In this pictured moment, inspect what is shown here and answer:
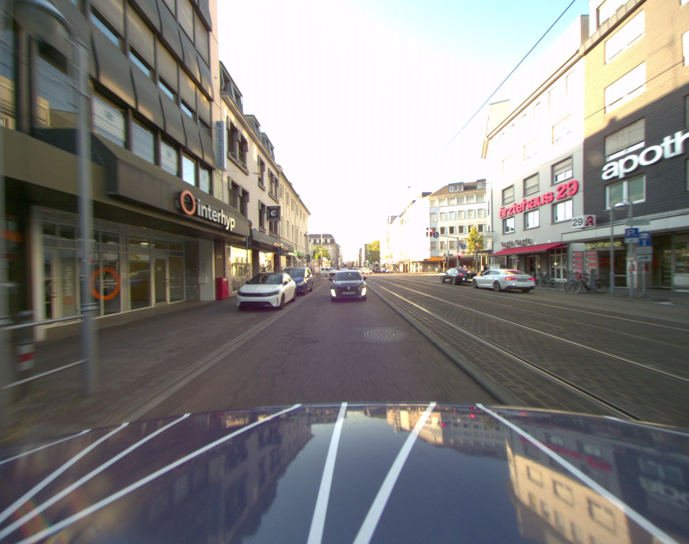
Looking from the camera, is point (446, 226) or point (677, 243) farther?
point (446, 226)

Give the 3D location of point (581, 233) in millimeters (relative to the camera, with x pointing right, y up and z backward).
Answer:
(14956, 2402, -16451)

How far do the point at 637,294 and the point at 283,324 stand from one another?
17446mm

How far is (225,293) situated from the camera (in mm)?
13705

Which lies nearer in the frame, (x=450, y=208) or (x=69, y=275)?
(x=69, y=275)

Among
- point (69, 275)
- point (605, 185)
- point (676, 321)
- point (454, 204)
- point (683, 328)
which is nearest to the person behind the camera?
point (69, 275)

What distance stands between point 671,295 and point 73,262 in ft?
69.6

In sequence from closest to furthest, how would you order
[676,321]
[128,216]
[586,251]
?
[128,216] → [676,321] → [586,251]

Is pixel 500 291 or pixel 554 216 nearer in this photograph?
pixel 500 291

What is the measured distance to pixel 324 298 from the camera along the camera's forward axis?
14.9 m

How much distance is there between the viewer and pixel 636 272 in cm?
1488

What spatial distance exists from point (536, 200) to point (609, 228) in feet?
28.3

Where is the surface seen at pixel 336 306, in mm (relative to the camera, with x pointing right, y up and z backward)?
(-337, -1520, -11567)

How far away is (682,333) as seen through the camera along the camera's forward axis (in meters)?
5.78

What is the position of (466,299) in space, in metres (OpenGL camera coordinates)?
(5.65, -1.29, -12.07)

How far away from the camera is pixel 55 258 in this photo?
24.1 ft

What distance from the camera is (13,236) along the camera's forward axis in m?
5.36

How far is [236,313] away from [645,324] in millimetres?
12288

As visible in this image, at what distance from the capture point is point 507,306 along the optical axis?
9.89 metres

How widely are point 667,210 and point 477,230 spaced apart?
40.8 m

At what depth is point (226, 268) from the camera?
14271 millimetres

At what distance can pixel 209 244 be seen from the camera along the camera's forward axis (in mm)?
13076

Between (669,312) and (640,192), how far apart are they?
985cm
